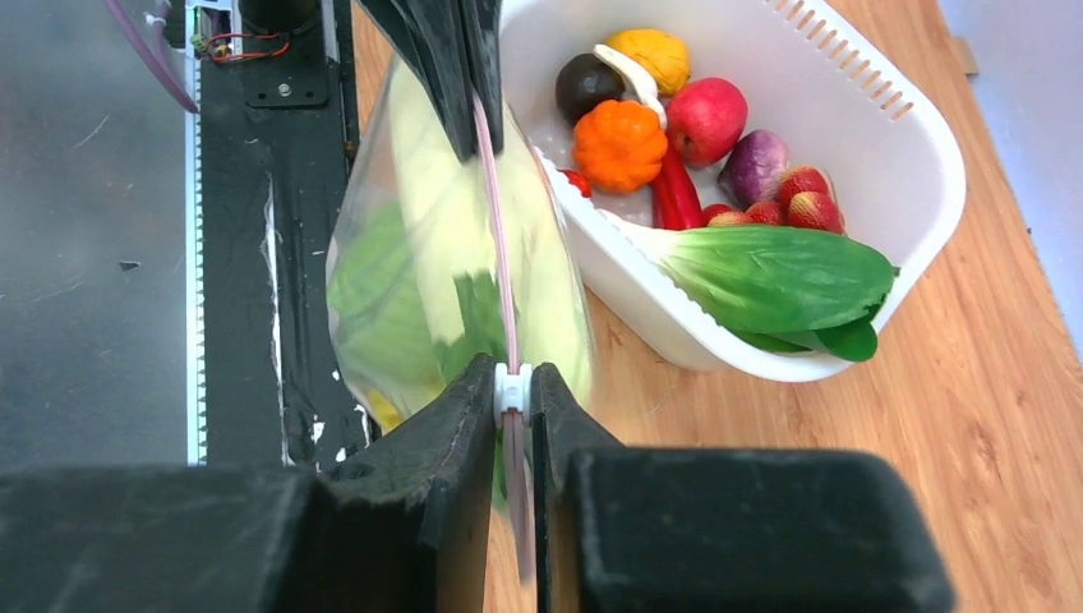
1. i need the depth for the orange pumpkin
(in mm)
Approx. 456 mm.
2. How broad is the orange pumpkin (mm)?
Approx. 78 mm.
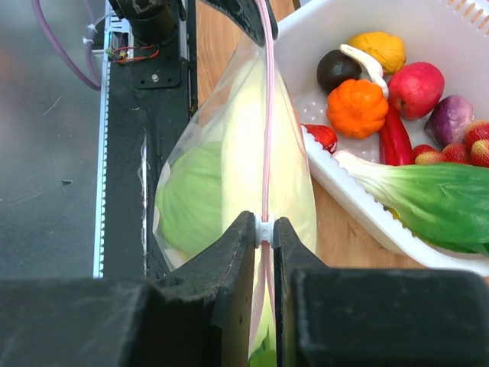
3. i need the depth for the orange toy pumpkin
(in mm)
Approx. 422 mm.
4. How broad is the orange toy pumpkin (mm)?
Approx. 77 mm.
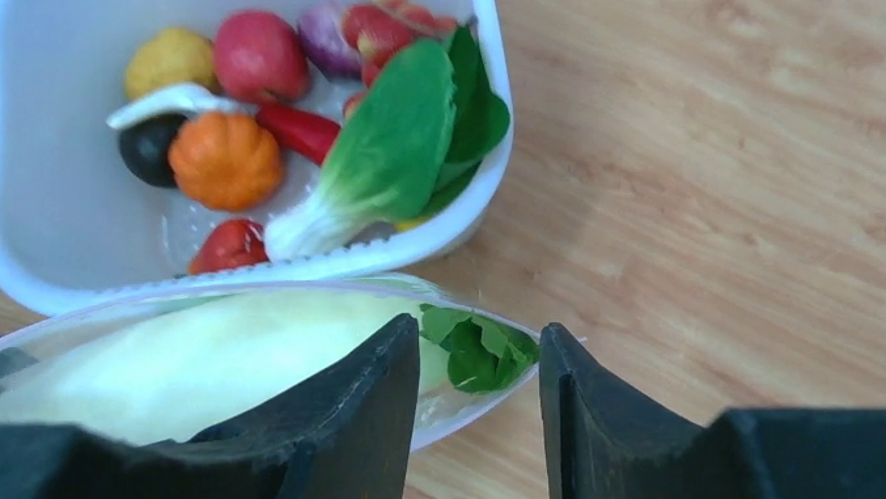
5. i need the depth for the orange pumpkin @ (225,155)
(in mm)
Approx. 424 mm.
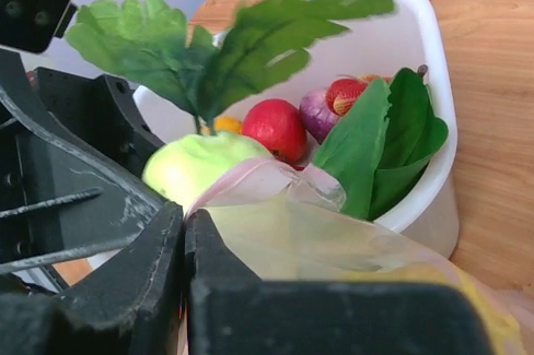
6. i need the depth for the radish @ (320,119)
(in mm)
Approx. 489 mm.
